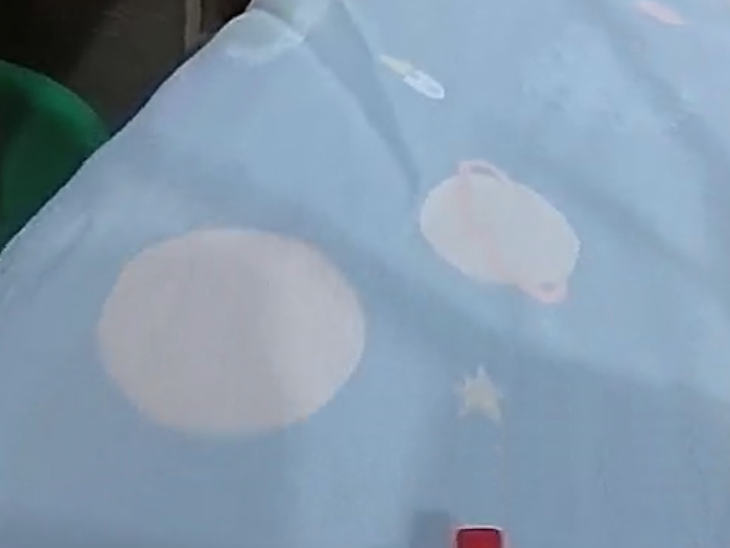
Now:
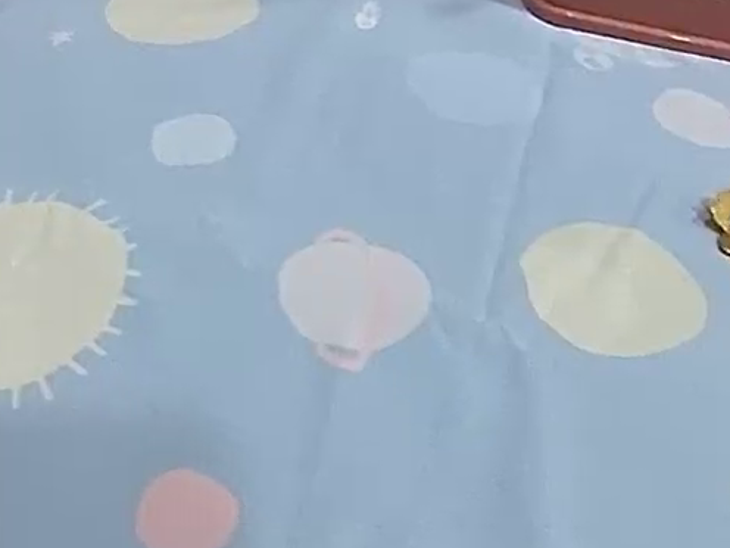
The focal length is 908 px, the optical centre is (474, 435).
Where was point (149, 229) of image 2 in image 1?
out of view
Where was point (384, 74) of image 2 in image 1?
out of view
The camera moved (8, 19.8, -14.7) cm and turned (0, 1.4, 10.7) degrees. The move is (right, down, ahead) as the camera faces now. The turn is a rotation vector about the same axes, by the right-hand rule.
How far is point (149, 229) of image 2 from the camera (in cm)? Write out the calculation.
Match in image 1: out of view, so can't triangulate
Estimated depth ≈ 20.6 cm
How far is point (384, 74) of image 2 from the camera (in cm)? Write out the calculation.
Match in image 1: out of view, so can't triangulate
Estimated depth ≈ 25.7 cm
